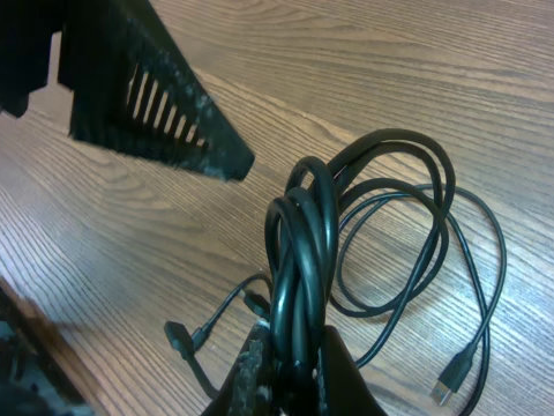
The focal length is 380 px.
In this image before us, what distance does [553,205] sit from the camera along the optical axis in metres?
0.278

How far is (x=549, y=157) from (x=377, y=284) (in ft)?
0.583

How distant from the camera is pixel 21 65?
0.443 ft

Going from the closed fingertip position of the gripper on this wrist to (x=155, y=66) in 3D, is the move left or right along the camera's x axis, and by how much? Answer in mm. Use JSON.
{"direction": "left", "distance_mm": 51}

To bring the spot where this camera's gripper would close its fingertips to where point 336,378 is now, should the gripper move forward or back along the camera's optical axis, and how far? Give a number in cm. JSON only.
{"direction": "back", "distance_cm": 2.9}

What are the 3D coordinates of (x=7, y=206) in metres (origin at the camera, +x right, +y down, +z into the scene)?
(-0.372, -0.002, 0.549)

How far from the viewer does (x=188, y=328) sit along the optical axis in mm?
370

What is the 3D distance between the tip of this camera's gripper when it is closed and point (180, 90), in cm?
9.8

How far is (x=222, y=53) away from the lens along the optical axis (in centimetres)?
48.7

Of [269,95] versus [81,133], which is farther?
[269,95]

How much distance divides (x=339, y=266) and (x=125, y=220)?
266mm

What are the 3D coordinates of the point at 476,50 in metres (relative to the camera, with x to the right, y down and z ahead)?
(0.195, -0.154, 0.349)

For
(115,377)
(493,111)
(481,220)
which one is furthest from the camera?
(115,377)

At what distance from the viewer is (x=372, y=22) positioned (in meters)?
0.411

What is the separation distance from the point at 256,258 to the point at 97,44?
25.6 cm

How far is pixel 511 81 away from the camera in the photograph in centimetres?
32.4

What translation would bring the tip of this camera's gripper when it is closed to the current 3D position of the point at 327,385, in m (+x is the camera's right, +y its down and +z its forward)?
(0.001, -0.004, -0.031)

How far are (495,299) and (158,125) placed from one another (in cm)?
26.2

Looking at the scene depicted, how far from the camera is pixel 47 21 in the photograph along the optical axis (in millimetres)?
125

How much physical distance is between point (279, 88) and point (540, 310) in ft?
1.090

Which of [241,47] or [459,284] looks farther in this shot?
[241,47]

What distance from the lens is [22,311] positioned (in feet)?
1.531

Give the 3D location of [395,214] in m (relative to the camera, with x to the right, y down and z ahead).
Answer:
(0.106, 0.006, 0.327)

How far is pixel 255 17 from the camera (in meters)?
0.487

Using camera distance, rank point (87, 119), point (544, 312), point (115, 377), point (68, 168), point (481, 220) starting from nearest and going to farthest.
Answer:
point (87, 119) < point (544, 312) < point (481, 220) < point (115, 377) < point (68, 168)

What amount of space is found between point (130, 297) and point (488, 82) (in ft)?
1.372

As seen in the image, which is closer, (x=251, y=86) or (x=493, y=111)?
(x=493, y=111)
